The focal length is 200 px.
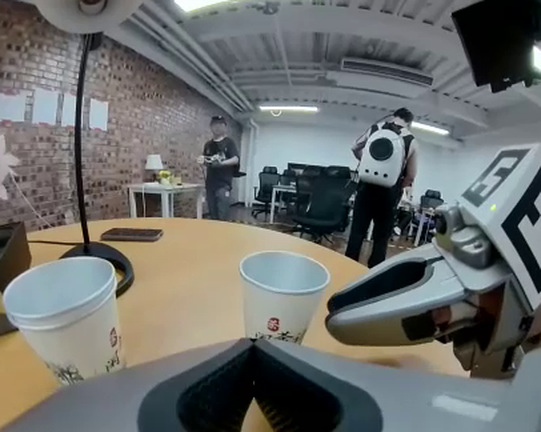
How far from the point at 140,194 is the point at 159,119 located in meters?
1.042

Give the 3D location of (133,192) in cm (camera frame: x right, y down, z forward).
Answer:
(-152.3, -29.8, 196.8)

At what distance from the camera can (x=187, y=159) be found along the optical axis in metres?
3.094

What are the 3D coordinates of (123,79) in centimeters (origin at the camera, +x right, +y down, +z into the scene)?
(-150.7, -152.3, 162.6)

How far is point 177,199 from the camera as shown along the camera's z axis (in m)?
3.000

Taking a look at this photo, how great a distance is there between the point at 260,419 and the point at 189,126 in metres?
3.607

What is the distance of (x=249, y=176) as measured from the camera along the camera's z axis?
5.135 m

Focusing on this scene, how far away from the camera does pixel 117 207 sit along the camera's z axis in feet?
6.026

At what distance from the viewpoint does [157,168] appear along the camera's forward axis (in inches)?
85.48

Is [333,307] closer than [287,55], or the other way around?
[333,307]

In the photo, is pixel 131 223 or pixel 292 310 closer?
pixel 292 310

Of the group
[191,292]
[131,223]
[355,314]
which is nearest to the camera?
[355,314]

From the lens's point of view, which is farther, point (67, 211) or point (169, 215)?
point (169, 215)

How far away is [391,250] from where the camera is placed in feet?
10.247

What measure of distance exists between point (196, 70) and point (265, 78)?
1230mm

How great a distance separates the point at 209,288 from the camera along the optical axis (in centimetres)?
26.8

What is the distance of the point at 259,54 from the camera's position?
2.784m

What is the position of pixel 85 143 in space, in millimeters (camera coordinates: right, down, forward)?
(-1646, -724, 1365)

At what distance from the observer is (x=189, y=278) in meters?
0.288

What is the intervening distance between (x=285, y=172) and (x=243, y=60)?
8.651ft

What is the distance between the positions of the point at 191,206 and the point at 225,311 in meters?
3.465

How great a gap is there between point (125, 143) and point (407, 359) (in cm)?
259.7

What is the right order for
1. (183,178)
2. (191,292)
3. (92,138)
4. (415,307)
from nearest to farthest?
(415,307) → (191,292) → (92,138) → (183,178)
